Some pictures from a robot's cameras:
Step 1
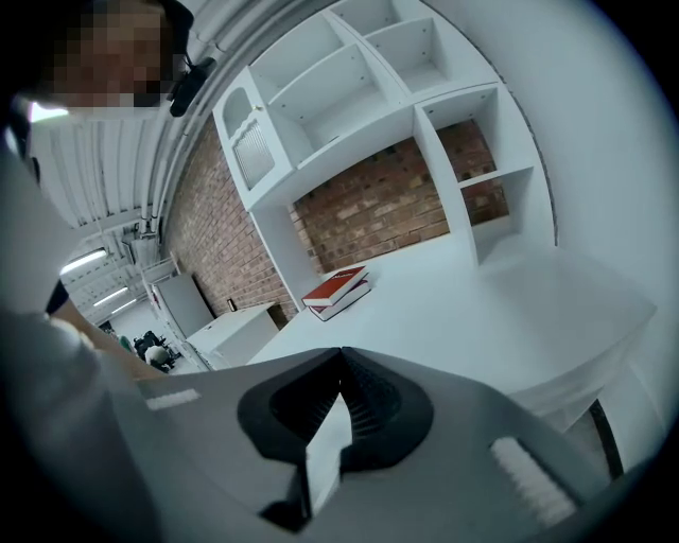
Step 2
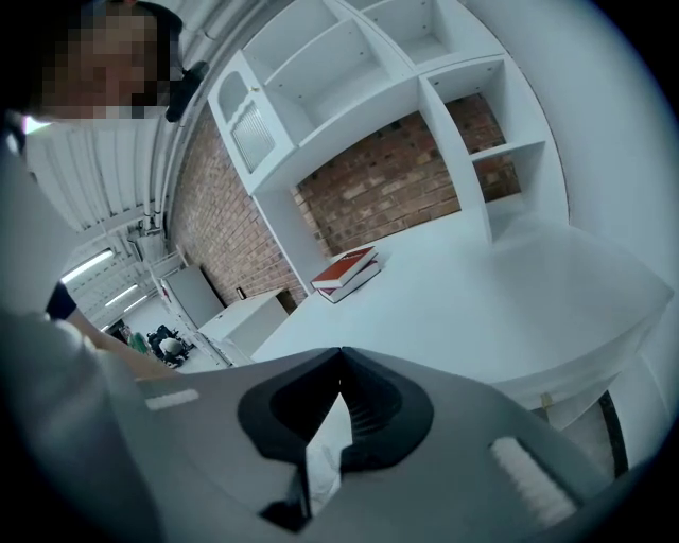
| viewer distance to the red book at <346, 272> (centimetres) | 50.4 |
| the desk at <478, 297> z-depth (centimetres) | 25.6 |
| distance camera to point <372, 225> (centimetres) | 75.2 |
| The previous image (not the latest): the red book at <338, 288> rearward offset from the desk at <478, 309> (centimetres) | 25.7 |
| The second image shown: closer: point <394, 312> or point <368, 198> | point <394, 312> |
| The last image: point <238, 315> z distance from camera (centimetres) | 109.3 |
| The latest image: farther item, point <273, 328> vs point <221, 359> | point <221, 359> |
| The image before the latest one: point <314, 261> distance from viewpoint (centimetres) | 93.3 |
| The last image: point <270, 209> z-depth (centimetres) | 62.3 |
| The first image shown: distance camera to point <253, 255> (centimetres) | 112.2 |
